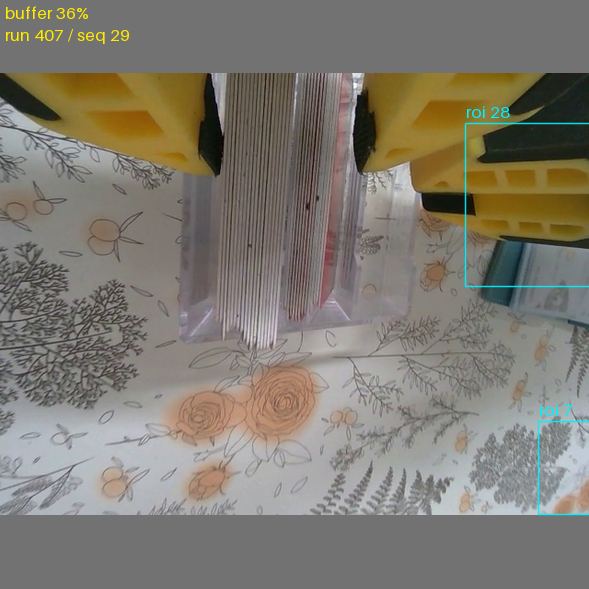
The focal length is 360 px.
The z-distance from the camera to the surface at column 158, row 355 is 16.6 centimetres.
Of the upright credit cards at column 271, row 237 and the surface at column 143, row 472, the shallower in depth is the upright credit cards at column 271, row 237.
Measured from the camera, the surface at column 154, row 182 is 15.0 centimetres away.
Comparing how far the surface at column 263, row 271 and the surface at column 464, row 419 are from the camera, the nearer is the surface at column 263, row 271.
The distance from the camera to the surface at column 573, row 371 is 29.8 centimetres.
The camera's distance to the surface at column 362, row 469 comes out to 22.9 centimetres.
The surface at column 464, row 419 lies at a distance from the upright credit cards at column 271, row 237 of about 22.5 centimetres.
